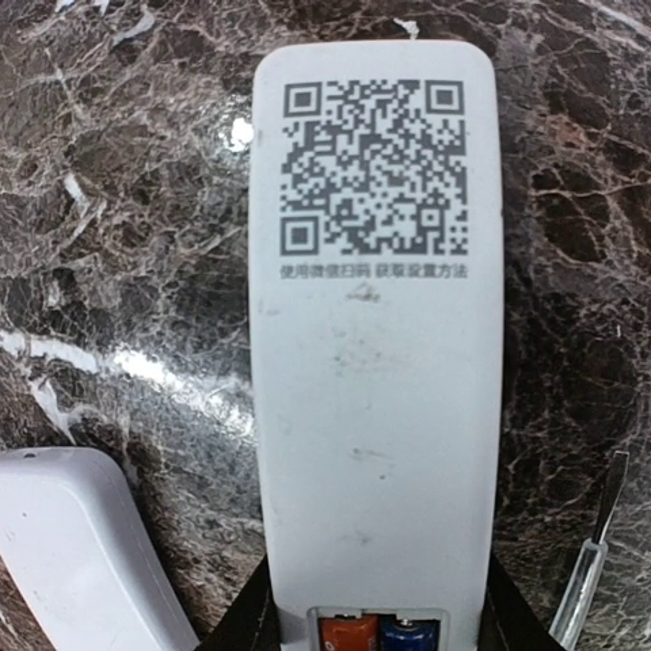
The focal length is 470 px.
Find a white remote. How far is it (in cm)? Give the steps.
Position in the image: (377, 200)
Edge pixels: (252, 345), (501, 345)
Size in pixels = 501 - 252 = 249 px
Real size: about 3.4 cm
Distance from the camera = focal length * real size / size in pixels = 470 * 3.4 / 249 = 6.4 cm
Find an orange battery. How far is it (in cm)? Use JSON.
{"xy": [341, 634], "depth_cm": 6.8}
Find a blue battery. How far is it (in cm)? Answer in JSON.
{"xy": [407, 634], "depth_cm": 6.8}
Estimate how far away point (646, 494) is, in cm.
8.9
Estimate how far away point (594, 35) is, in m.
0.074
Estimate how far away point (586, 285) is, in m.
0.083
